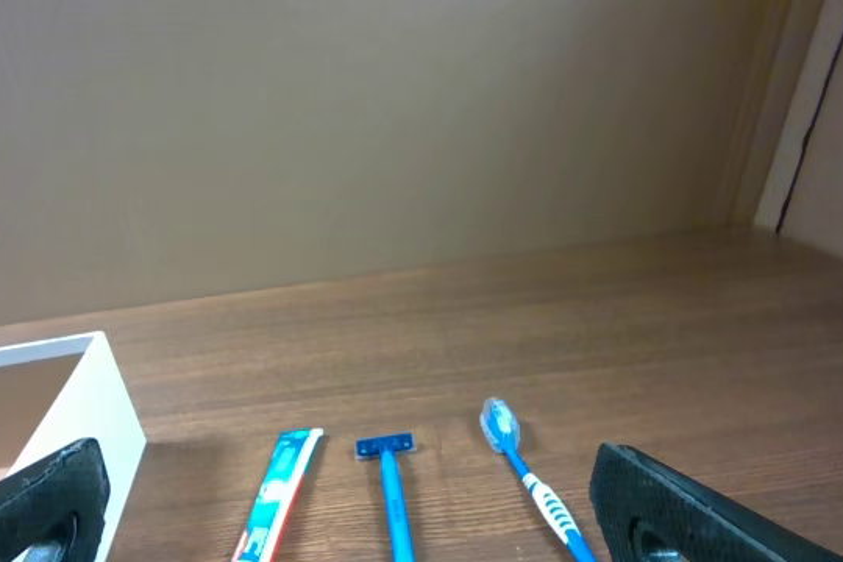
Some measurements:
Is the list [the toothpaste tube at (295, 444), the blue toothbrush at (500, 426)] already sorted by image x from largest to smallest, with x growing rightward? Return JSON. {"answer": "no"}
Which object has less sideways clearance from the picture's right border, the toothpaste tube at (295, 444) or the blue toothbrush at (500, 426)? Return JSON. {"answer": "the blue toothbrush"}
